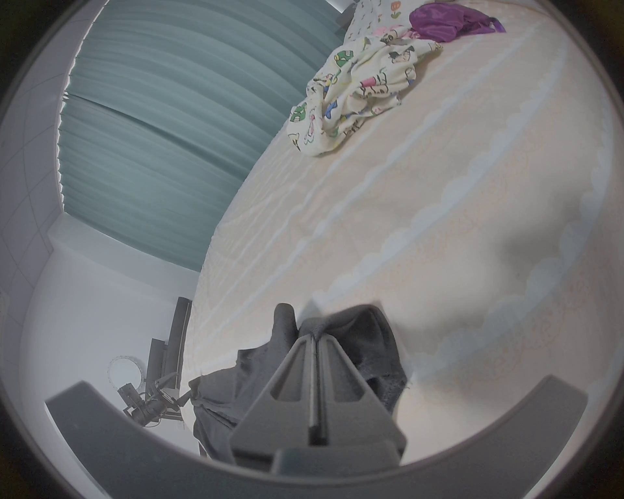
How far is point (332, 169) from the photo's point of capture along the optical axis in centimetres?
21.9

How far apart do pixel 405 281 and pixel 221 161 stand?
5.430 ft

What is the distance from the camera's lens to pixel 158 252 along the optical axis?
175.9cm

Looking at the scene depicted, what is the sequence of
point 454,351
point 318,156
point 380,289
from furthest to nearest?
point 318,156
point 380,289
point 454,351

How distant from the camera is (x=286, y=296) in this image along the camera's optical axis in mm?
192

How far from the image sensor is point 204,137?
3.564ft

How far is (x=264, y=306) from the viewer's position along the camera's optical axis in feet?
0.728

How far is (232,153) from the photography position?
124.7 cm

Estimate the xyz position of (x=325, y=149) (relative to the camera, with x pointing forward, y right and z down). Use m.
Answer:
(0.222, 0.020, -0.145)

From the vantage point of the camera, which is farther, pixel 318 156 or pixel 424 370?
pixel 318 156

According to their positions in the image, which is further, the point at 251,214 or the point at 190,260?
the point at 190,260

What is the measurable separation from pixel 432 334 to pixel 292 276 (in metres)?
0.151

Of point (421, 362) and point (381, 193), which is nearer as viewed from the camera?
point (421, 362)

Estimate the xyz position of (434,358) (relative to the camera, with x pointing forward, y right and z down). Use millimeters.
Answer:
(69, 67, 59)

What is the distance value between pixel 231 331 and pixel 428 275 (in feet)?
1.089

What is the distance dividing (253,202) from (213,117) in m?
1.152

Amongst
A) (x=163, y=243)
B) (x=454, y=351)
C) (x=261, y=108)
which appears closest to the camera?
(x=454, y=351)

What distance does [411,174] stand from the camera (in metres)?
0.122

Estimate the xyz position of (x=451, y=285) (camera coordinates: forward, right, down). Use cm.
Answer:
(7.8, 7.9, 2.0)

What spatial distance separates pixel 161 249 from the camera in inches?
69.01

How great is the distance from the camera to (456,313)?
7.0cm

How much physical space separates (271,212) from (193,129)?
1.417 metres

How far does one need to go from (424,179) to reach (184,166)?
178.2 centimetres
